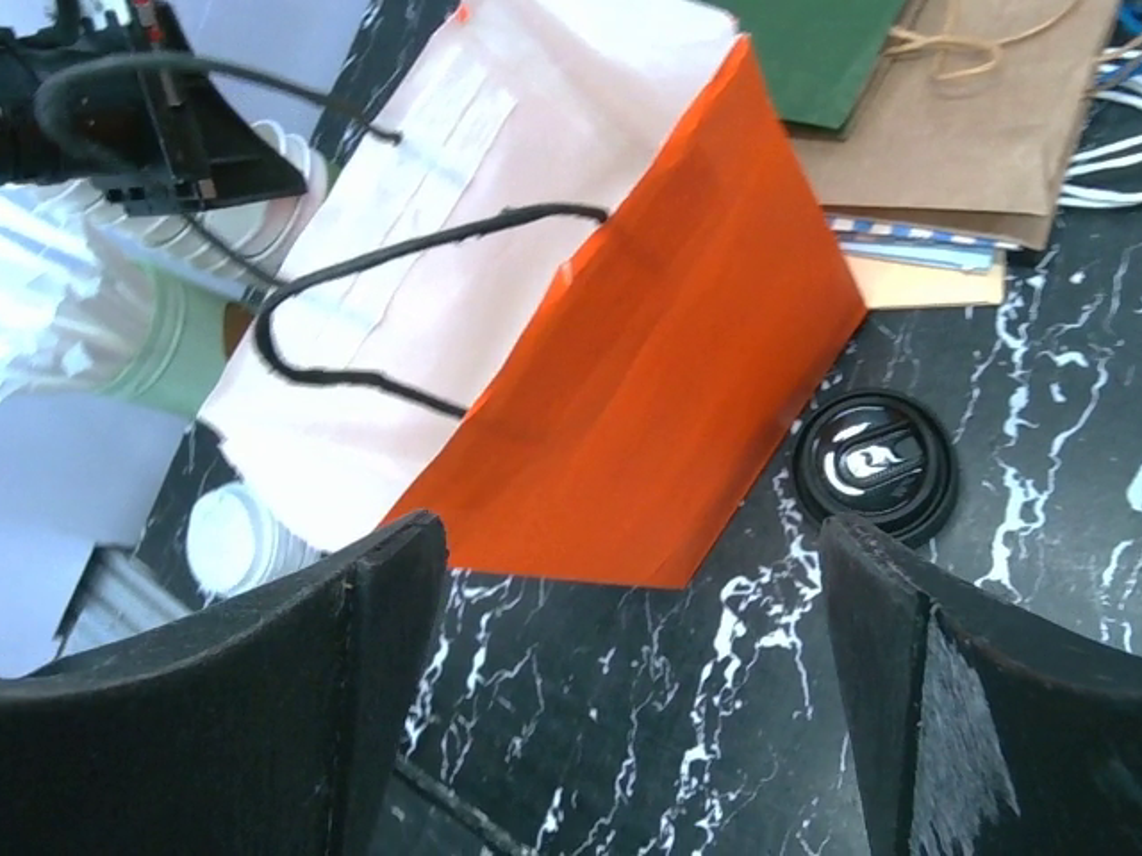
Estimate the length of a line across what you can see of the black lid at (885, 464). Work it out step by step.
Real size ~ 8.7 cm
Edges: (796, 442), (957, 483)
Apparent size = sqrt((957 - 796)**2 + (483 - 442)**2) = 166 px
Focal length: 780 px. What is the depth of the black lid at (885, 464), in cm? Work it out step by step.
Depth = focal length * real size / apparent size = 780 * 8.7 / 166 = 40.9 cm
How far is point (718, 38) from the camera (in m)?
0.245
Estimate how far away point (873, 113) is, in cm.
46.1
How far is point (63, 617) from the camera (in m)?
0.735
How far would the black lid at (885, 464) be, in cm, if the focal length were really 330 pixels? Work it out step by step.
Depth = focal length * real size / apparent size = 330 * 8.7 / 166 = 17.3 cm
